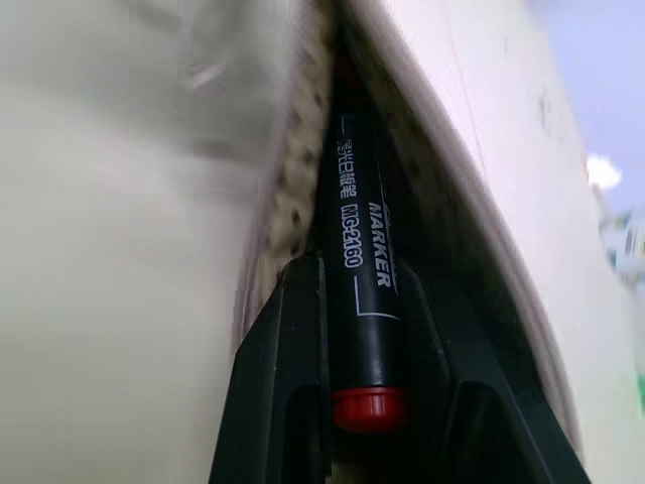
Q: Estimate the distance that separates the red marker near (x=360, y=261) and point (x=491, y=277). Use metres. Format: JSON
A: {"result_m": 0.027}
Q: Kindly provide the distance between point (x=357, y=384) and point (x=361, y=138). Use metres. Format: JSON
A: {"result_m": 0.066}
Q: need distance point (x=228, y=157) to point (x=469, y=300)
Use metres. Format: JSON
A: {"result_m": 0.118}
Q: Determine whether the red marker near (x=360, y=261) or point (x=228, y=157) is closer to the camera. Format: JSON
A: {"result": "red marker near (x=360, y=261)"}
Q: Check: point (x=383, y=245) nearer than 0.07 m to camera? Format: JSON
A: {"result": false}
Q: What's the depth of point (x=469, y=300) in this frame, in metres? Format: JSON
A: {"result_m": 0.071}
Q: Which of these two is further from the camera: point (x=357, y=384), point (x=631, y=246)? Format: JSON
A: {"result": "point (x=631, y=246)"}
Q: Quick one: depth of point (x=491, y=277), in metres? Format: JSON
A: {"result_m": 0.083}
